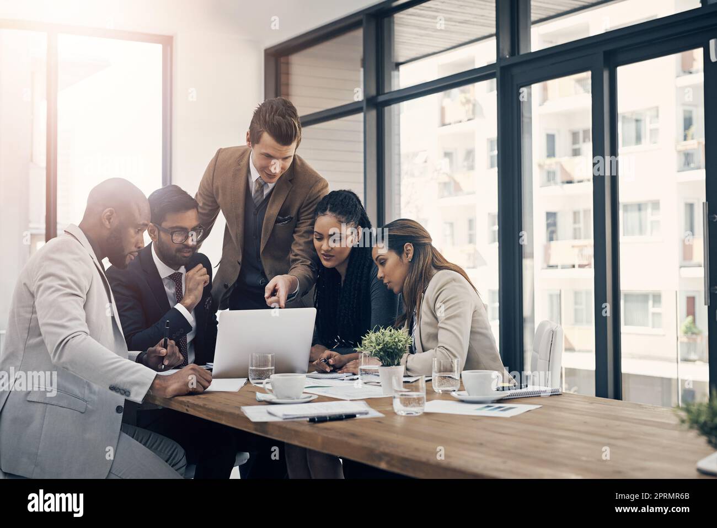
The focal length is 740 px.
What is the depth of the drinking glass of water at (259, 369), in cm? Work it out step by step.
Edge pixels: (261, 353), (261, 385)
Actual size ≈ 11.0 cm
Size in pixels = 385 − 353 = 32 px
Depth = focal length × actual size ÷ size in pixels = 740 × 11.0 ÷ 32 = 254.4 cm
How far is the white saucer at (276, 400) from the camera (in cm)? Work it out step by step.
Edge pixels: (255, 396), (316, 399)
Actual size ≈ 17.5 cm
Size in pixels = √((316 − 255)² + (399 − 396)²) = 61 px
Depth = focal length × actual size ÷ size in pixels = 740 × 17.5 ÷ 61 = 212.3 cm
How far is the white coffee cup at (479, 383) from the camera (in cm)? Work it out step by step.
Edge pixels: (462, 382), (502, 382)
Actual size ≈ 11.6 cm
Size in pixels = 502 − 462 = 40 px
Depth = focal length × actual size ÷ size in pixels = 740 × 11.6 ÷ 40 = 214.6 cm
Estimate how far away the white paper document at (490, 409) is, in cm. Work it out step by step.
Edge pixels: (426, 403), (539, 408)
Actual size ≈ 30.6 cm
Size in pixels = √((539 − 426)² + (408 − 403)²) = 113 px
Depth = focal length × actual size ÷ size in pixels = 740 × 30.6 ÷ 113 = 200.4 cm
